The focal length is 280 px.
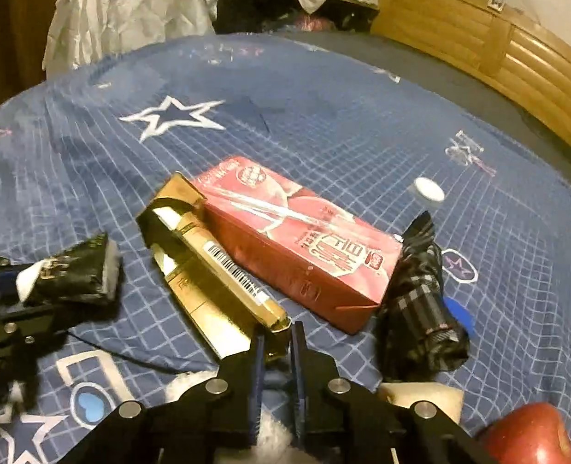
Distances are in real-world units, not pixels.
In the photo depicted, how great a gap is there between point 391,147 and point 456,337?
282 millimetres

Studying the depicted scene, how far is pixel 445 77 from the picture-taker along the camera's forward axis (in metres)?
0.863

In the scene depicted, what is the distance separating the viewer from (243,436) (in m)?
0.057

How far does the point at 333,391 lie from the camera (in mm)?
72

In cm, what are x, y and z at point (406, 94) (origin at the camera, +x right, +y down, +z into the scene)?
(26.7, -31.1, 53.6)

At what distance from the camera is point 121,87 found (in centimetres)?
39.3

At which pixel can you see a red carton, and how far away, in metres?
(301,240), 0.151 metres

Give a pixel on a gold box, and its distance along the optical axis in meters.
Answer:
(214,267), 0.124 meters

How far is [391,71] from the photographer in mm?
715

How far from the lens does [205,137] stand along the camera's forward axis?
0.280 metres

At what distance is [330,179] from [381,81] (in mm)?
477

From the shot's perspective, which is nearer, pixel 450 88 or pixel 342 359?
pixel 342 359

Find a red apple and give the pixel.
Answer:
[532, 452]

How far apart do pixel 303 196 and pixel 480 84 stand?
1.420 metres

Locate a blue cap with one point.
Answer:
(458, 311)

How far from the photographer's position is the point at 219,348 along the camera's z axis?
0.123 meters

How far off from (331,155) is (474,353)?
8.99 inches

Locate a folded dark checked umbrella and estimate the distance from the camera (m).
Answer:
(426,295), 0.118 m

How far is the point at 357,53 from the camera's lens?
0.826m

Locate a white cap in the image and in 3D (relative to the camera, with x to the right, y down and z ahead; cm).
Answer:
(429, 189), at (15.1, -4.7, 27.0)

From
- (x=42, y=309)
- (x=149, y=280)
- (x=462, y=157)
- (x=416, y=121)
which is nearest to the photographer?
(x=42, y=309)

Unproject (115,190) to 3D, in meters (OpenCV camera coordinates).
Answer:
(-0.143, -0.038, 0.207)

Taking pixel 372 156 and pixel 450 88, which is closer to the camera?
pixel 372 156
